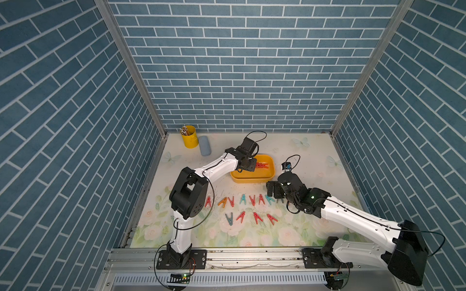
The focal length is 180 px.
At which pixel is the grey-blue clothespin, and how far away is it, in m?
(230, 220), 0.849 m
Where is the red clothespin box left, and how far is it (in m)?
(242, 214), 0.866 m
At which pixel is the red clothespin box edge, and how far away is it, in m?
(271, 218), 0.859 m
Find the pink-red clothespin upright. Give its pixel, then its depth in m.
(261, 198), 0.917 m
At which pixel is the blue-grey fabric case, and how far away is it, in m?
(204, 145), 1.129 m
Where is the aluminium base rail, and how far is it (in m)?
(226, 259), 0.766 m
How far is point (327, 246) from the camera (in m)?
0.670
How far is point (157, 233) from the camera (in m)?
0.823
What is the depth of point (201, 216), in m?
0.872
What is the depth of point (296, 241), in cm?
80.5
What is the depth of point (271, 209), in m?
0.899
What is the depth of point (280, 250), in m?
0.788
